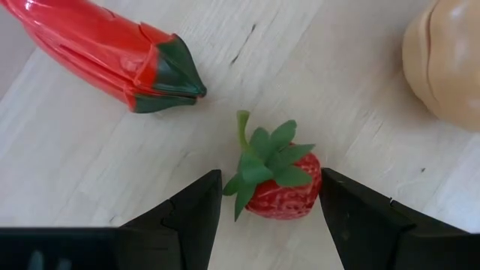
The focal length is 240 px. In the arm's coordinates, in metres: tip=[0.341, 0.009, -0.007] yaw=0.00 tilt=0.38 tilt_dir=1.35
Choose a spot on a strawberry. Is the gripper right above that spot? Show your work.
Strawberry: pixel (279, 188)
Going straight down, the gripper lands at: (264, 179)
Offset right in the image ≈ 0.001 m
Offset up in the image ≈ 0.002 m
Image right, in the arm's axes = (cos(yaw), sin(yaw)) = (cos(0.00), sin(0.00)) = (1.000, 0.000)
Image up, in the arm's axes = (-sin(yaw), cos(yaw)) = (0.000, 1.000)
Move = offset right × image right + offset up × image up = 0.001 × (1.000, 0.000) + 0.002 × (0.000, 1.000) = (0.001, 0.002) m
Target = tip + move = (0.341, 0.009) + (0.001, 0.002) = (0.342, 0.011) m
Distance to move = √(0.001² + 0.002²) = 0.002 m
Lined up (within 0.02 m)? 0.002 < 0.02, so yes
